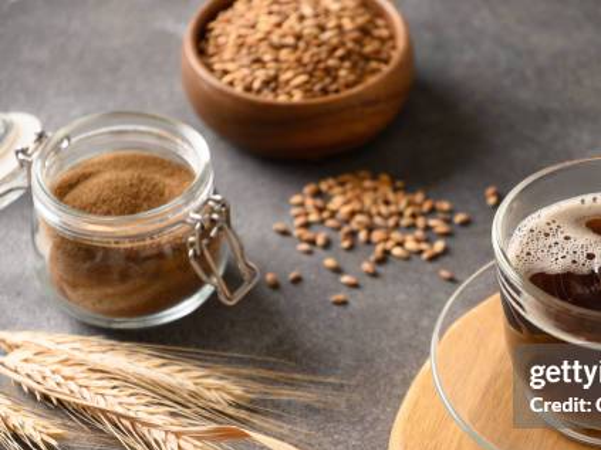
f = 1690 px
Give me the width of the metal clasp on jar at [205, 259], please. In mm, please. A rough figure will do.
22 mm
